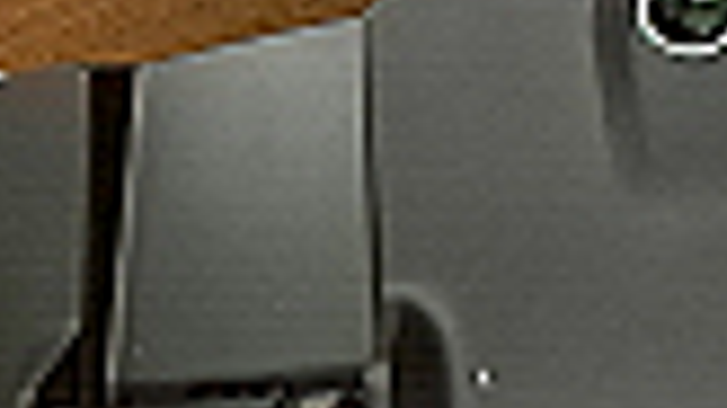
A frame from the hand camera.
How far is point (518, 31) from where the picture was taken (metres)? Format: JSON -> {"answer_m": 0.453}
Depth reading at point (625, 172) (metres)? Format: JSON -> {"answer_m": 0.417}
Checking: how far is point (22, 146) from my camera right now (metres)? Format: JSON -> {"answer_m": 0.540}
What's the as-the-crow-flies distance from point (545, 252) to point (48, 208) (metres)? Format: JSON -> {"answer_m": 0.318}
